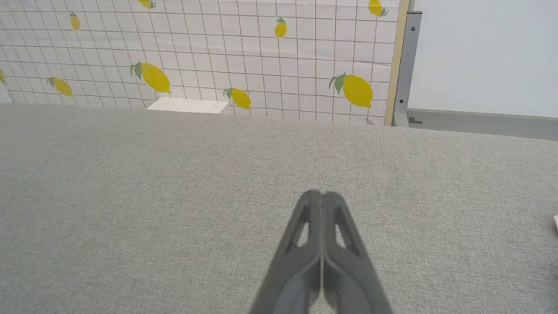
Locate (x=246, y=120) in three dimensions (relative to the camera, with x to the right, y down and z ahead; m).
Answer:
(-0.039, -0.044, 0.439)

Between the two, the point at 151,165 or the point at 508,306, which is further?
the point at 151,165

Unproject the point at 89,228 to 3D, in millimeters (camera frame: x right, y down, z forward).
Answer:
(-152, 58, 294)

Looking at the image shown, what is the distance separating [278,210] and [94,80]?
3.041 feet

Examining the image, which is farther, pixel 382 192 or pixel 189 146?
pixel 189 146

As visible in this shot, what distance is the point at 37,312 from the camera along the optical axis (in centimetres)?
23.6

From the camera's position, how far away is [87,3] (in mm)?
902

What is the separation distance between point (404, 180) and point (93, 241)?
0.271 meters

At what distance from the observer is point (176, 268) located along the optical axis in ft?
0.835

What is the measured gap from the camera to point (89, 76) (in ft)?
3.355

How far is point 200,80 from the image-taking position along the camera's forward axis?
36.99 inches

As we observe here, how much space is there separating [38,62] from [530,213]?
1.205m

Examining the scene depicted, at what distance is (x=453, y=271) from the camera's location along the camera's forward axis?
0.248 m

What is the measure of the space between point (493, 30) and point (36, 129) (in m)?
0.940

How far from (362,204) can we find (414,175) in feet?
0.243

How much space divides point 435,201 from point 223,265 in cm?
19.1

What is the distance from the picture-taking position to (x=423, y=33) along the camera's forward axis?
87.3cm

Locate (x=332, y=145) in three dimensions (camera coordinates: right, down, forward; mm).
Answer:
(59, -12, 382)

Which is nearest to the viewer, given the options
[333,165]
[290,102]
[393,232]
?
[393,232]

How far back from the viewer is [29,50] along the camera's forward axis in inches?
40.19

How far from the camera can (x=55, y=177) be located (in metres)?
0.358

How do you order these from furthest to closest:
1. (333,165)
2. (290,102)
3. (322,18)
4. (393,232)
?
(290,102), (322,18), (333,165), (393,232)
